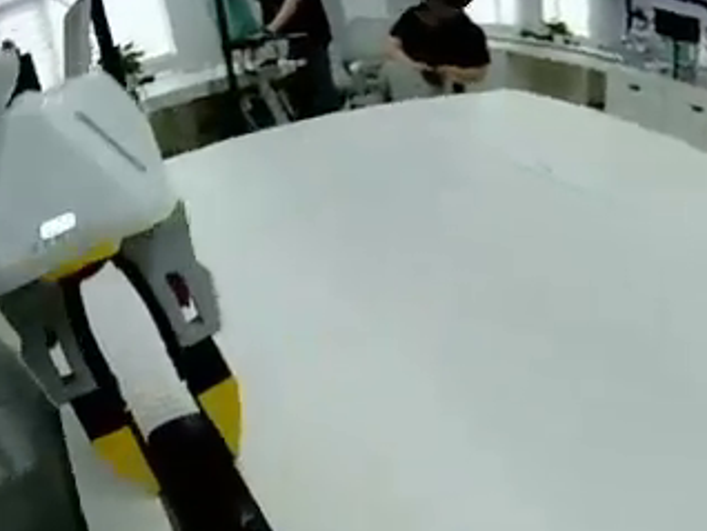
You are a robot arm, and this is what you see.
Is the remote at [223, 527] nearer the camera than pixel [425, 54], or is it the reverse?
remote at [223, 527]
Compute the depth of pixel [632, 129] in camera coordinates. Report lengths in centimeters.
85.1
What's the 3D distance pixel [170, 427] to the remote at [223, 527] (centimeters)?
8.0
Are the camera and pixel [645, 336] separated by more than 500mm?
no
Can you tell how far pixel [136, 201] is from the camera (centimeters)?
13.2
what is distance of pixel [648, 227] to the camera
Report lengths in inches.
17.8
